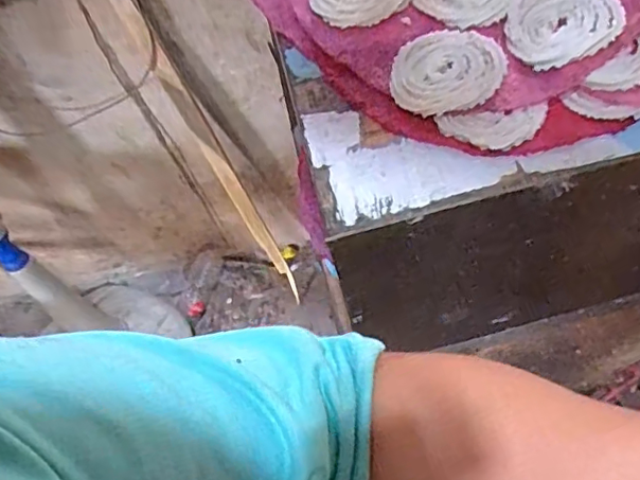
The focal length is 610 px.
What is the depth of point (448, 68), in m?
0.457
